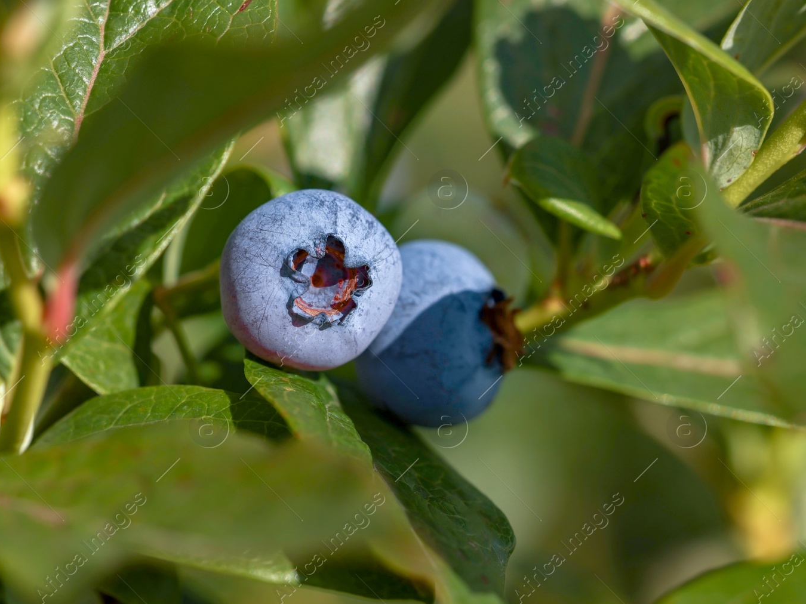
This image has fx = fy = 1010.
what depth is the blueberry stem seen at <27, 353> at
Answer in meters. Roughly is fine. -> 0.08 m
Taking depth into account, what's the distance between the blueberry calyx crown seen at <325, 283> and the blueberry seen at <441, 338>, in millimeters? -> 14 mm
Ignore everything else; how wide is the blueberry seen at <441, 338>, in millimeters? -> 16 mm
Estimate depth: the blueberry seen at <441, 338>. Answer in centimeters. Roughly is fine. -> 9 cm
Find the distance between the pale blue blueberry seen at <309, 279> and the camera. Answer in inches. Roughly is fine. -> 3 in
